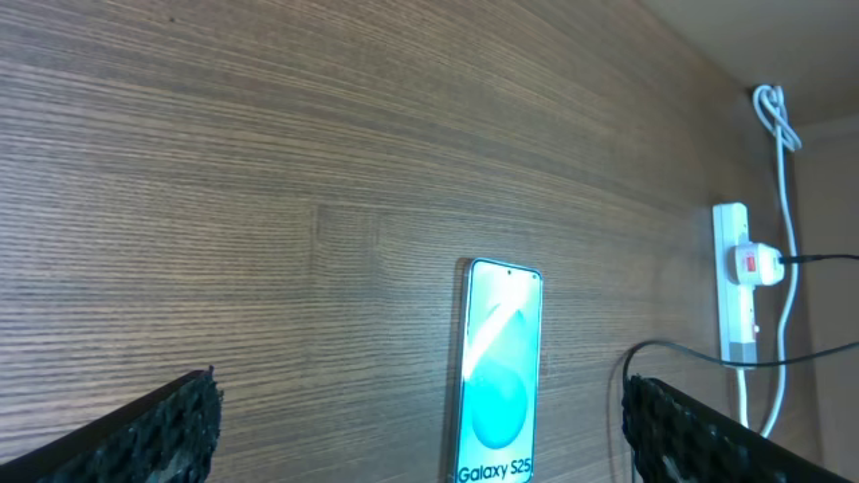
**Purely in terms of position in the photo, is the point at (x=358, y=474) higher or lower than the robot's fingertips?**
lower

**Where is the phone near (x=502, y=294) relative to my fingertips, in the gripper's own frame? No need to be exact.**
0.05 m to the right, 0.09 m down, 0.18 m forward

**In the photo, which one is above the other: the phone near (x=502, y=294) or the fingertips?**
the phone near (x=502, y=294)

